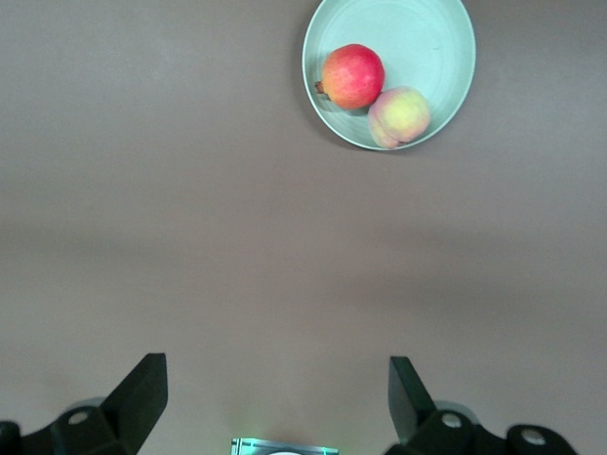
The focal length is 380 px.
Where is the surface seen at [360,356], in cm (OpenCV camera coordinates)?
(9.5, 21.5, 62.6)

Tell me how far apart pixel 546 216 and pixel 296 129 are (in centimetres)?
39.4

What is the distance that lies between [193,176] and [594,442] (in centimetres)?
82.5

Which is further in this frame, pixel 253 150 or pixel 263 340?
pixel 263 340

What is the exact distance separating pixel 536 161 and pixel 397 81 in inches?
9.20

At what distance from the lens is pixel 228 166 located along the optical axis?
1.796 feet

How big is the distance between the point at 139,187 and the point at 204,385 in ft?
1.143

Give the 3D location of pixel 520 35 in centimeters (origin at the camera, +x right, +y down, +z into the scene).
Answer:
(28.9, -25.6, 49.6)

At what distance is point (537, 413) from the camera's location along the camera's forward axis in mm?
650

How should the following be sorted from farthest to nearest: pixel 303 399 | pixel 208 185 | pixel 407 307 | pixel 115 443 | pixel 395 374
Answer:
pixel 303 399 → pixel 407 307 → pixel 208 185 → pixel 395 374 → pixel 115 443

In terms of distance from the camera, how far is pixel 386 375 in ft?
2.082

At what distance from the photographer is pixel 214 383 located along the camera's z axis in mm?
645

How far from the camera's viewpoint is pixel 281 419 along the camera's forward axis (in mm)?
663

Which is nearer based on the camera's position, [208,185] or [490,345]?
[208,185]

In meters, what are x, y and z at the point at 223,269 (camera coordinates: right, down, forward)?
(-0.124, 0.066, 0.589)

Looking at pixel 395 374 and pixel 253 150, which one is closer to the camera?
pixel 395 374

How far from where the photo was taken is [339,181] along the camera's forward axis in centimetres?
55.1

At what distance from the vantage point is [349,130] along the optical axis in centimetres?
51.9

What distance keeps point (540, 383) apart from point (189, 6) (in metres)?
0.796

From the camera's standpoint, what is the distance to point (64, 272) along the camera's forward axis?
595 millimetres

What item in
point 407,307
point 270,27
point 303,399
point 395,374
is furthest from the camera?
point 303,399

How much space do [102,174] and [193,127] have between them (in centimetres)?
15.5

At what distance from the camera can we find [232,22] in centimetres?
49.8
